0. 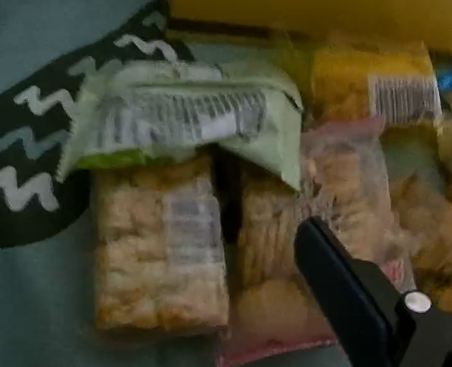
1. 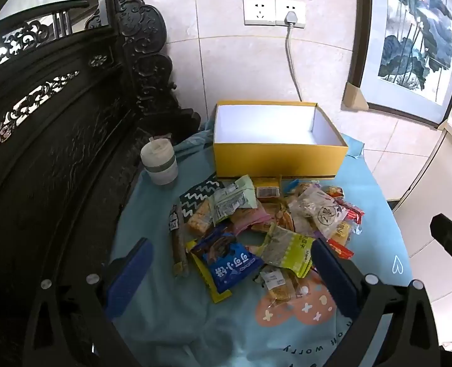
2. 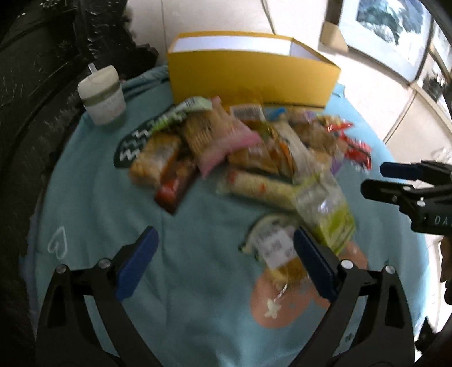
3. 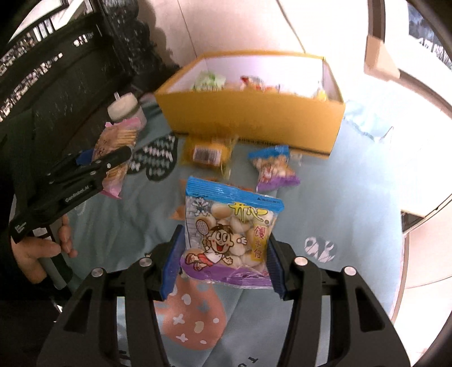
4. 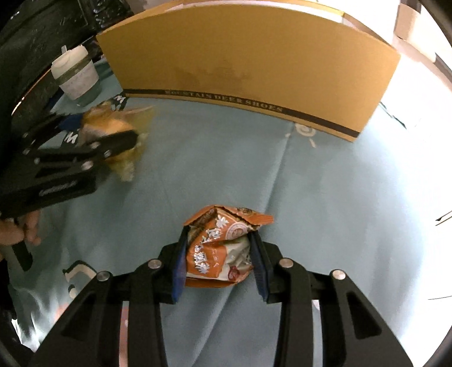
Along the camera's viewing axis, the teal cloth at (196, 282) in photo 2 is 15.5 cm out.
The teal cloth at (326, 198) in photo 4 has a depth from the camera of 13.6 cm.
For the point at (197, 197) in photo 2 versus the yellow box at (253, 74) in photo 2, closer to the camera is the point at (197, 197) in photo 2.
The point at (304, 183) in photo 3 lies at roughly 25.4 cm from the camera.
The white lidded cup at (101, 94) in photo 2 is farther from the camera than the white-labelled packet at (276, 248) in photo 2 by 5.4 cm.
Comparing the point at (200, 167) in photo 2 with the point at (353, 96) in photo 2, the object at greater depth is the point at (353, 96) in photo 2.
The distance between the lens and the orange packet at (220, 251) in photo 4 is 9.4 cm.
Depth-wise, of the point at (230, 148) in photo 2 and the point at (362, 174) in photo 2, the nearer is the point at (230, 148) in photo 2.
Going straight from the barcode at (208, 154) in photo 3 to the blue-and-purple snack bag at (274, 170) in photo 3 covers 10.6 cm.
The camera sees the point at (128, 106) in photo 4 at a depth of 21.5 cm.
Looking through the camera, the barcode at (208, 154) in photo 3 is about 27.4 cm away.
